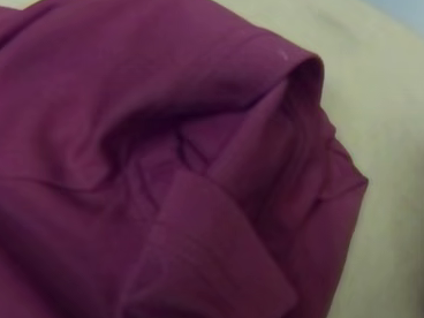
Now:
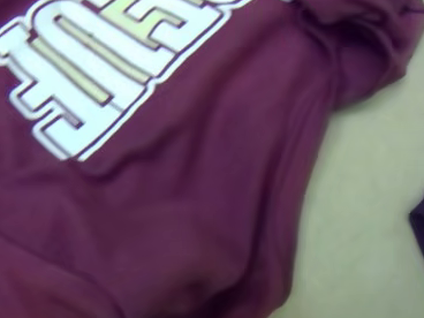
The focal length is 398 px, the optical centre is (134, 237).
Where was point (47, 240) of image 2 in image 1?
out of view
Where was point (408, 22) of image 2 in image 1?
[321, 240]
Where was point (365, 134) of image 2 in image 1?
out of view
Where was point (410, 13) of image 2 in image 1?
[325, 211]
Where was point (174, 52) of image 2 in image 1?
out of view
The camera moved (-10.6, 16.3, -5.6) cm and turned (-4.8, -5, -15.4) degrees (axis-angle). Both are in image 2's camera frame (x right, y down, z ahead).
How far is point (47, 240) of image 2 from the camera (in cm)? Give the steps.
Match in image 1: out of view, so can't triangulate
Depth by eye ≈ 17.4 cm
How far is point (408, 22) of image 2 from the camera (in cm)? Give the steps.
Match in image 1: (321, 240)
Lens distortion: too large to triangulate
Depth by eye ≈ 19.8 cm
